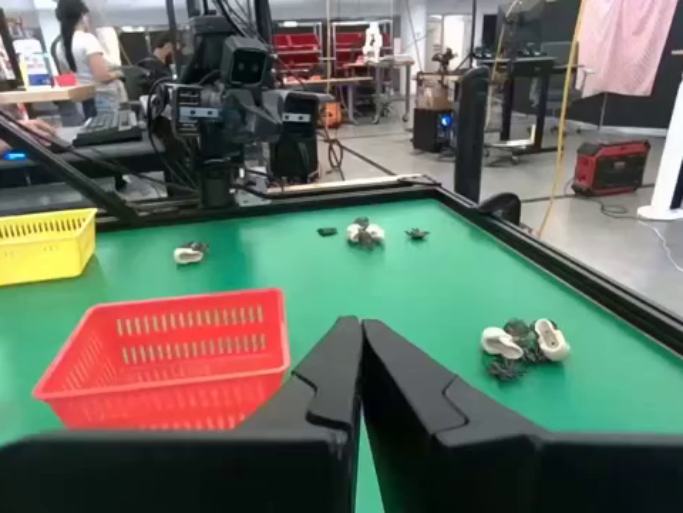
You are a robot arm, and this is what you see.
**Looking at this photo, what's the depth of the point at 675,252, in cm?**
221.1 cm

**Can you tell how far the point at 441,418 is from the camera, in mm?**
62 mm

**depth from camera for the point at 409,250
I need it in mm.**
605 mm

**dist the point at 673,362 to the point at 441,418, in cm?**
42.3 cm

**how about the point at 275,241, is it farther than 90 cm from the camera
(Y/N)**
N

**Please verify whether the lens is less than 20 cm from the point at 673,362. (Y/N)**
N

